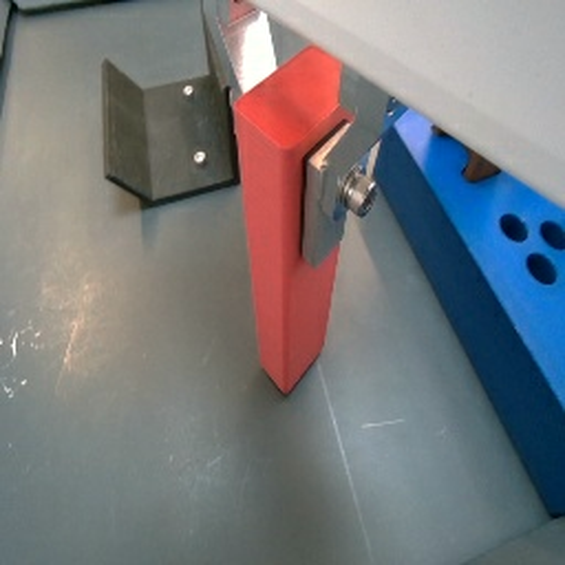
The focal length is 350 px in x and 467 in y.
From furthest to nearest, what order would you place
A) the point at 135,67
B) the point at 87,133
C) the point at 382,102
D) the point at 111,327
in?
the point at 135,67
the point at 87,133
the point at 111,327
the point at 382,102

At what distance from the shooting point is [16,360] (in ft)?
0.787

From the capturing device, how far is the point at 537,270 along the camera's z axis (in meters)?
0.228

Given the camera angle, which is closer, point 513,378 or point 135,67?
point 513,378

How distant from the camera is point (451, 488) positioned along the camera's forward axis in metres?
0.209

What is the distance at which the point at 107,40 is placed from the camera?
0.400m

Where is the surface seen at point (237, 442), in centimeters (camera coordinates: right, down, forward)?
(-2.5, 7.7, 21.9)

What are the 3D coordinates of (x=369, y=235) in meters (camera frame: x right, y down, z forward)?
(0.078, -0.030, 0.288)

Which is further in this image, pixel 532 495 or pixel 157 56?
pixel 157 56

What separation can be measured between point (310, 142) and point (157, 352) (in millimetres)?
173

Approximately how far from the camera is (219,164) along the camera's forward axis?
1.016ft

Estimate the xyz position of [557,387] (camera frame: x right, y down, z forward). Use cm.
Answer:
(15.2, 4.3, 18.5)

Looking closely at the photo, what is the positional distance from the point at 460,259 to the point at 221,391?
174 mm

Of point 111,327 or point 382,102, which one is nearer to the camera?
point 382,102

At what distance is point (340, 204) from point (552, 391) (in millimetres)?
152

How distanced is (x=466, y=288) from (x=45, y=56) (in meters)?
0.464

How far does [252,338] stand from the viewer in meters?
0.249

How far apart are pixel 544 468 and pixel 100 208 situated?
1.146 ft

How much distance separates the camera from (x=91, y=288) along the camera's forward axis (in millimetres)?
264

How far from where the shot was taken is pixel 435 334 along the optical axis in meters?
0.252

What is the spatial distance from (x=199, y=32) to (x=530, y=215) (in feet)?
1.215

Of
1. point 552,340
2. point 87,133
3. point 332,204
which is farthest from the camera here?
point 87,133

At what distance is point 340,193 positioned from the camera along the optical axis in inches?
4.88
